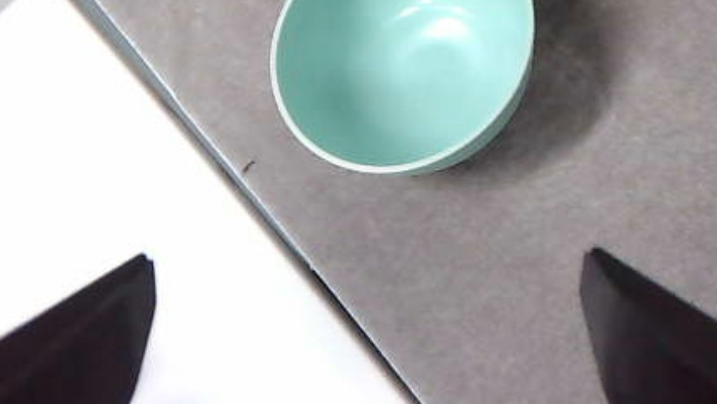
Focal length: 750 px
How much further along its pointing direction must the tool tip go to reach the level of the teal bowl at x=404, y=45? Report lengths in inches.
10.1 inches.

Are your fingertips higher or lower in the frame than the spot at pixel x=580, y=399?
Higher.

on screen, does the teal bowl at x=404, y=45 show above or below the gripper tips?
Above.

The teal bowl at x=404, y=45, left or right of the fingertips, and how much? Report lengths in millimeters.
18 millimeters to the right.

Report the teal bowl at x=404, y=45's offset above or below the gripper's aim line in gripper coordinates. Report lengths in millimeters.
41 millimeters down.

